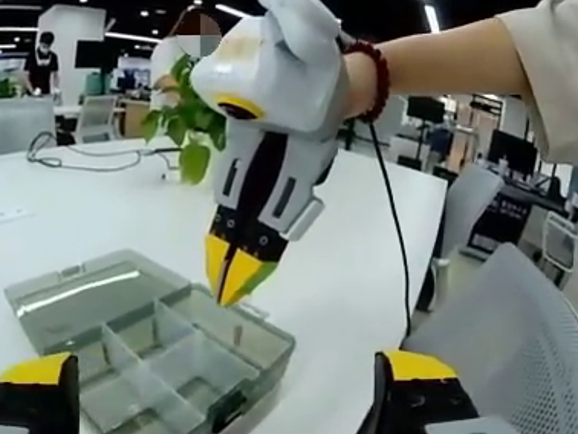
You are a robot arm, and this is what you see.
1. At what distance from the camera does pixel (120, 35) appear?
460.1 centimeters
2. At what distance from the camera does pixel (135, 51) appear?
488.8 centimeters
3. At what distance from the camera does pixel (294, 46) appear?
13.4 centimeters
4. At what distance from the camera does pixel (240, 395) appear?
19.1 centimeters
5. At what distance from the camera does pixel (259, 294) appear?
37.9 centimeters
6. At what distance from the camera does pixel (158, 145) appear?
113.2 centimeters
